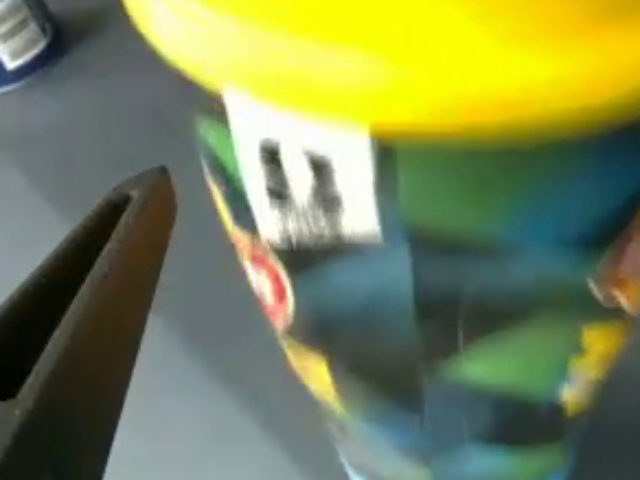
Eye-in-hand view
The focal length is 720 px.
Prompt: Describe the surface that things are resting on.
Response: It is a plain, smooth grey surface.

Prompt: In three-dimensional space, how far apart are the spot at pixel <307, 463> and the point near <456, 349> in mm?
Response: 161 mm

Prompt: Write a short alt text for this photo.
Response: Blurry close-up of a yellow-topped container

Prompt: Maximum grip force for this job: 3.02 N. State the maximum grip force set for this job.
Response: The maximum grip force is 3.02 N.

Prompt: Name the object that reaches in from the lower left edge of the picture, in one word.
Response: Gripper

